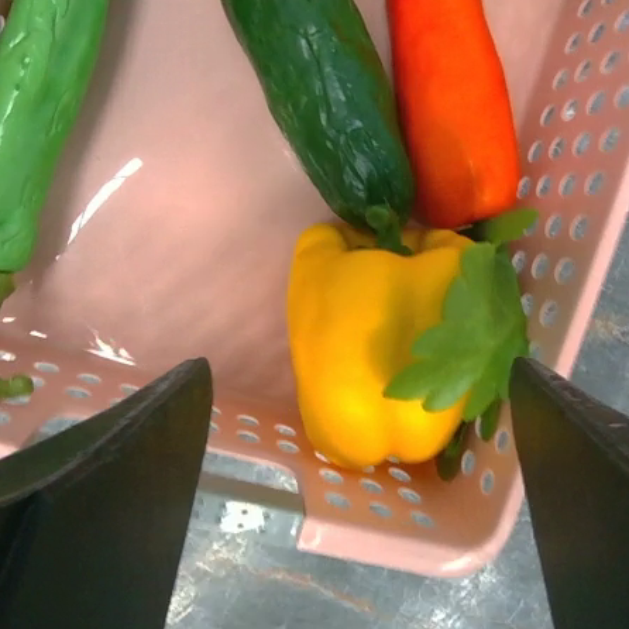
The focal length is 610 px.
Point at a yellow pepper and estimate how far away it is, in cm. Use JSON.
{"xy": [364, 292], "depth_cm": 19.5}
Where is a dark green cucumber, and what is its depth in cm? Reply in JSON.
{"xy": [289, 6], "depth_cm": 19.7}
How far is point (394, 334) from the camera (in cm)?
19.1
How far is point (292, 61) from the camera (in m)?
0.201
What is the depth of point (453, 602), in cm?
28.4
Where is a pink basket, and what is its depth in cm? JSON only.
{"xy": [185, 198], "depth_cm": 23.5}
